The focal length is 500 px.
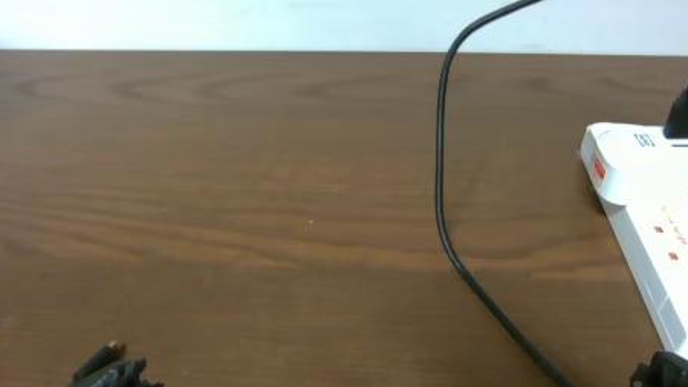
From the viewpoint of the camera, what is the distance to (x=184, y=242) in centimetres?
33.4

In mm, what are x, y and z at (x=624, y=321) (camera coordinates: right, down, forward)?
(150, 69, 250)

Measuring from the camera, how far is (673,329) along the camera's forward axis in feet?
0.752

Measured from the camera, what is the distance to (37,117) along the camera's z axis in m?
0.500

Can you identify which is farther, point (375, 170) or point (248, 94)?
point (248, 94)

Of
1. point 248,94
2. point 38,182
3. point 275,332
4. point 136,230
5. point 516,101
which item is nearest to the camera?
point 275,332

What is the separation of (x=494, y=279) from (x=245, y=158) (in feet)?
0.742

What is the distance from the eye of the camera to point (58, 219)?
36.6 centimetres

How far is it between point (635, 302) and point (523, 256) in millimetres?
66

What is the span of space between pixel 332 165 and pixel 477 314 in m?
0.176

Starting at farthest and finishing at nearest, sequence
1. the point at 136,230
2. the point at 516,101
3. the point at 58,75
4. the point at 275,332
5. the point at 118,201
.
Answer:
the point at 58,75 → the point at 516,101 → the point at 118,201 → the point at 136,230 → the point at 275,332

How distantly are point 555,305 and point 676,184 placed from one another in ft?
0.342

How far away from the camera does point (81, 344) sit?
0.894ft

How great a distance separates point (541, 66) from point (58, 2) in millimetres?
551

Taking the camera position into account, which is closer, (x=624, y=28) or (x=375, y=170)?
(x=375, y=170)

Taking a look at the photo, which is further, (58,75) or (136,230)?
(58,75)

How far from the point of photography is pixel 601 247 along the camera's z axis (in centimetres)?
29.7

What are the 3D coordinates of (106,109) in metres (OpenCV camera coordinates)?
(-0.229, -0.081, 0.504)

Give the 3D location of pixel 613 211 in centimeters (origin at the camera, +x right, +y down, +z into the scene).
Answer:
(17.4, 1.2, 30.5)

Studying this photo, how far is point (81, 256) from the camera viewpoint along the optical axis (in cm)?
33.2

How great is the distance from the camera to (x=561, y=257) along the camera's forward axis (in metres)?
0.293

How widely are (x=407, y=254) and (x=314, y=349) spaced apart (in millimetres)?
86

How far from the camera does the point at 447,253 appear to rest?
0.994 feet
